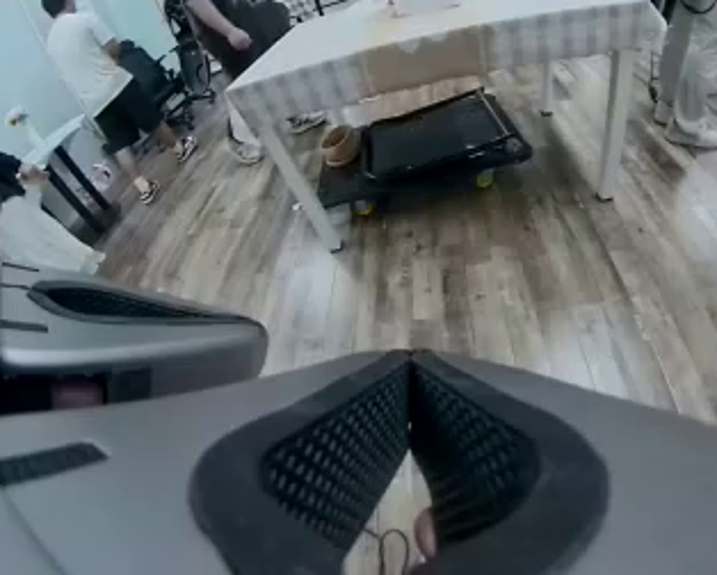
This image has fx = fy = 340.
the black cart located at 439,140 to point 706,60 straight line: 1.19 m.
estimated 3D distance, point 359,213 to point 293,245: 0.34 m.
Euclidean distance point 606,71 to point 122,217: 3.67 m.
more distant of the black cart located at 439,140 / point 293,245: Point 293,245.
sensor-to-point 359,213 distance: 1.49 m.
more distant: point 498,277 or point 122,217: Point 122,217.
